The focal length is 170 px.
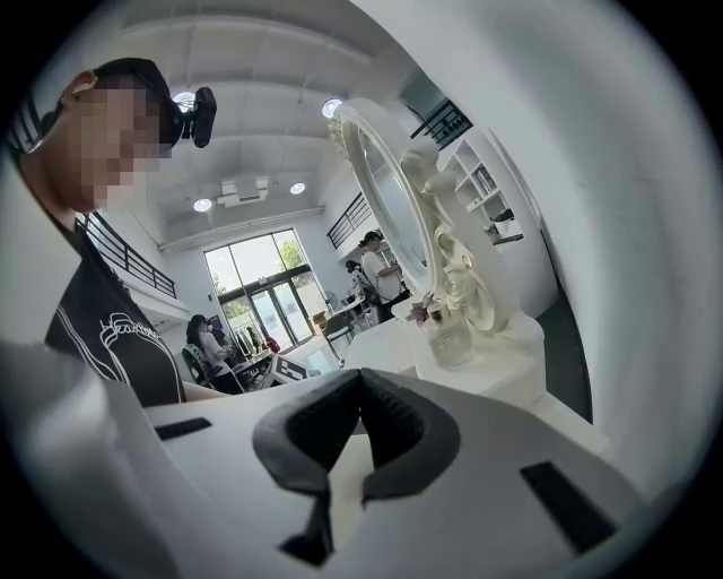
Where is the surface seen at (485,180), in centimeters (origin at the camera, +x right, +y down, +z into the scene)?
(123.7, -107.9, 131.7)

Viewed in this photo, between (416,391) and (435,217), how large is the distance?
0.266 m

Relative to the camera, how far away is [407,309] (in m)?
0.695

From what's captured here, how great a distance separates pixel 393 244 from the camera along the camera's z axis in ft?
2.380

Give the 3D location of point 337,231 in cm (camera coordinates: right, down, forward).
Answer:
(-90.7, -210.9, 610.4)

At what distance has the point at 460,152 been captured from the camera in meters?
1.361

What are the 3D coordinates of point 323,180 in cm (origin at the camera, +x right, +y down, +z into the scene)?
(-135.3, -383.8, 541.0)

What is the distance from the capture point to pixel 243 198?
159.58 inches

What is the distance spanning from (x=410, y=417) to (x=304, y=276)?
620.7 centimetres

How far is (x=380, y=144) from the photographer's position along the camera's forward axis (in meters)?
0.258

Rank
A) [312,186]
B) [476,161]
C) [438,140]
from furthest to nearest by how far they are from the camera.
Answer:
[312,186] > [438,140] > [476,161]

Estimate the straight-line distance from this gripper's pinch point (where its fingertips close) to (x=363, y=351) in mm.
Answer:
664

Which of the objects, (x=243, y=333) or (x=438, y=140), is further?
(x=243, y=333)

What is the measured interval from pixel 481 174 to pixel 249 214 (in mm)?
6013

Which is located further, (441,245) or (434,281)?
(434,281)

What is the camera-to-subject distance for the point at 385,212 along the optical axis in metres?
0.716

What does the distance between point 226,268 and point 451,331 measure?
6235 millimetres

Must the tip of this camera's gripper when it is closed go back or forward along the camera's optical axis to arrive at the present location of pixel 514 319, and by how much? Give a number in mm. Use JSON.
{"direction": "forward", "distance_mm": 71}

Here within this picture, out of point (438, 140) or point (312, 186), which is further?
point (312, 186)

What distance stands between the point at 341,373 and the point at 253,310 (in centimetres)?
582.4

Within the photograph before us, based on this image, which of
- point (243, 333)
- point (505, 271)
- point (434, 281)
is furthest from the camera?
point (243, 333)

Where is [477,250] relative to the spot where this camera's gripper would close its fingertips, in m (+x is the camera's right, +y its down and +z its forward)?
(0.159, -0.103, 0.091)

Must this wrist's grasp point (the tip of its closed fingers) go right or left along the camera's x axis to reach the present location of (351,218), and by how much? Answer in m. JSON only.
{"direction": "left", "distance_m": 0.314}

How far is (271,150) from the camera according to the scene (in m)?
3.653

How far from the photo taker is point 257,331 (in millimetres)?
4708

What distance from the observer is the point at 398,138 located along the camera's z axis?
231 mm

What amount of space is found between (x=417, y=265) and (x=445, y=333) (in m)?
0.458
